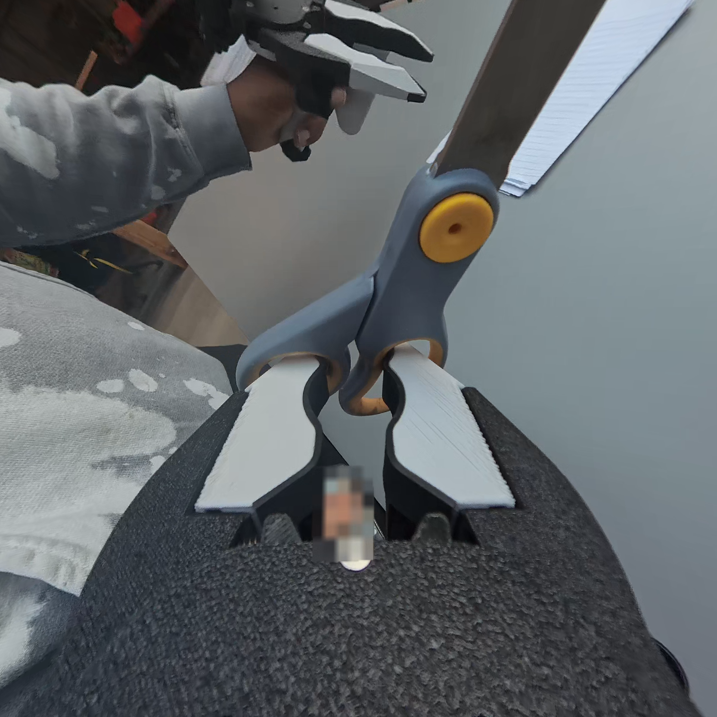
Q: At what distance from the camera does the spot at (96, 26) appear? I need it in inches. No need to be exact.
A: About 156 in.
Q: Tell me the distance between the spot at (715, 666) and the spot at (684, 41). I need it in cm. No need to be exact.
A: About 42 cm.
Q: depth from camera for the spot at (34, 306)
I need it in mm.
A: About 205 mm.
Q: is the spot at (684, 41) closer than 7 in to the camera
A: No.
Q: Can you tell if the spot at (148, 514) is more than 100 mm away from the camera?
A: No.
